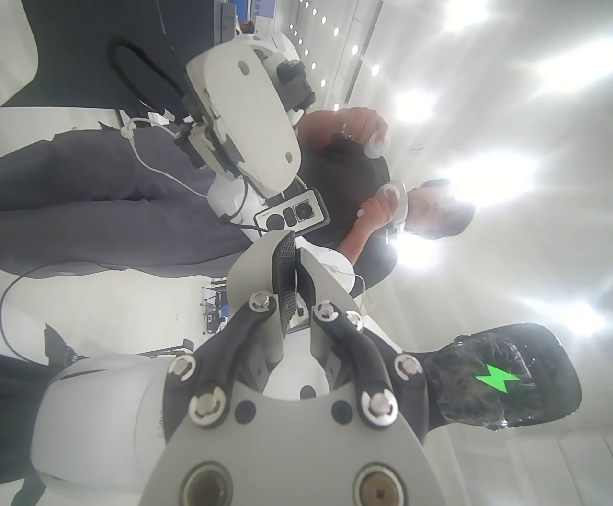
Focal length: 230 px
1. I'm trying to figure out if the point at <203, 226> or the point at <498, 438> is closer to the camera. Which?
point at <203, 226>
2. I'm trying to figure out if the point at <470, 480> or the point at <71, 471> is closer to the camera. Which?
point at <71, 471>
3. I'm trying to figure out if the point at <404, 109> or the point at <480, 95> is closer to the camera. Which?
point at <480, 95>
